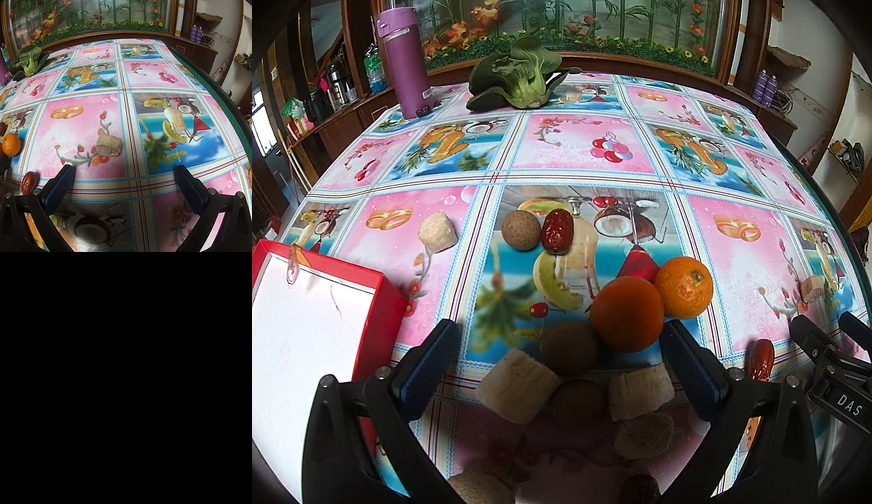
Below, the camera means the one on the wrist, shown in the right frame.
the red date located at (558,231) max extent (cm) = 3
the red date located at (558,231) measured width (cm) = 2
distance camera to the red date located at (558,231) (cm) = 13
